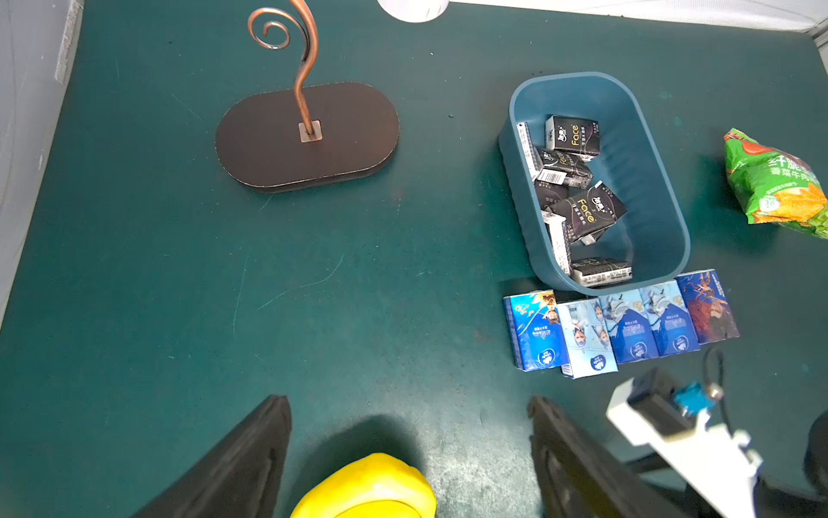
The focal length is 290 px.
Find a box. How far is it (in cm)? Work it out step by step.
Pixel: (700, 285)
Endpoints: (689, 313), (726, 299)
Span in pixels = sqrt((726 - 689)^2 + (313 - 299)^2) = 40 px
Physical span: about 4.7 cm
Distance = focal length * physical span / span in pixels = 290 * 4.7 / 40 = 34.1 cm
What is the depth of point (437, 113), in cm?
38.4
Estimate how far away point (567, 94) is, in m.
0.350
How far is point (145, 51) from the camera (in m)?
0.367
